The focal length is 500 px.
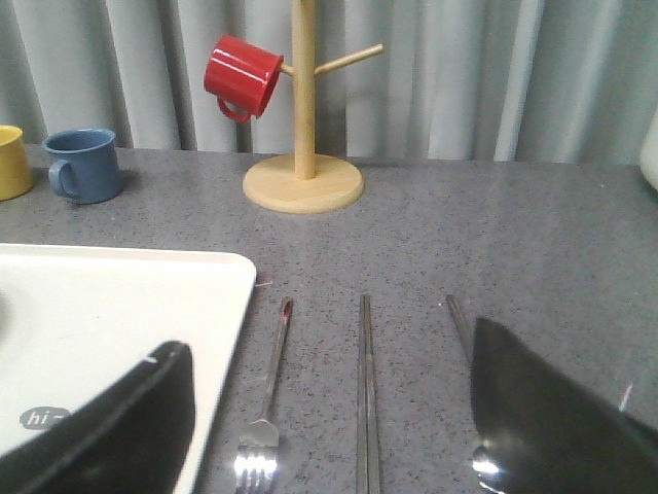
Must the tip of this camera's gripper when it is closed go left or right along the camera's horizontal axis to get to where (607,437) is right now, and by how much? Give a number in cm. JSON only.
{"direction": "right", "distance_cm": 3.6}

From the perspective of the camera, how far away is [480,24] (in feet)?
2.019

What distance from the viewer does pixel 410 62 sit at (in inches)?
25.72

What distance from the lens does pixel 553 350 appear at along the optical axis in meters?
0.392

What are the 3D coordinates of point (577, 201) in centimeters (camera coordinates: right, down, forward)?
(29.6, -4.0, 60.1)

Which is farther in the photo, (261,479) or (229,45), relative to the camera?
(229,45)

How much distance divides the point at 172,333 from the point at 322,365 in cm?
12.3

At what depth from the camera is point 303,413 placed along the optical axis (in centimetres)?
34.0

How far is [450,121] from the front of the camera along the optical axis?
0.675m

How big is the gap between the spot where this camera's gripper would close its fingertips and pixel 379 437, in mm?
232

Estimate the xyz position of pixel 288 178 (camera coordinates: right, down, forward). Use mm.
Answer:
(-46, -69, 621)

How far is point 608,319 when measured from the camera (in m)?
0.423

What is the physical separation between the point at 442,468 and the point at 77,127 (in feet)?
2.242

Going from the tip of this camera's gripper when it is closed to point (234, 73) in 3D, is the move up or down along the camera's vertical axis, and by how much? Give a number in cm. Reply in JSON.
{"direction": "up", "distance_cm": 20.4}

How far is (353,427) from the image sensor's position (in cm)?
33.1

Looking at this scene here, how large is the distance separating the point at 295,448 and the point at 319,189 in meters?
0.334

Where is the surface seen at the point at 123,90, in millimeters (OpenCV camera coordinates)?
(-279, -200, 704)

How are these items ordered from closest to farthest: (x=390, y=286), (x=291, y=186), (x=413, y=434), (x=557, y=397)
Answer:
(x=557, y=397)
(x=413, y=434)
(x=390, y=286)
(x=291, y=186)

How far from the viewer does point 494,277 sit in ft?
1.548

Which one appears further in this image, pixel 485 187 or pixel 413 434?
pixel 485 187

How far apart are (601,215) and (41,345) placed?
1.860ft

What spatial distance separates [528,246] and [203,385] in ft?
1.136

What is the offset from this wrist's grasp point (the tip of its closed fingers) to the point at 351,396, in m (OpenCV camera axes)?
(0.014, 0.080, 0.235)

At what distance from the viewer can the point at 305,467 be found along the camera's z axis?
12.07 inches

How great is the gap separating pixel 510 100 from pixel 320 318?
1.382 feet

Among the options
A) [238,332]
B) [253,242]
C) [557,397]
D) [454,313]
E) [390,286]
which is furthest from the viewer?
[253,242]

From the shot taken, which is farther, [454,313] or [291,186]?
[291,186]
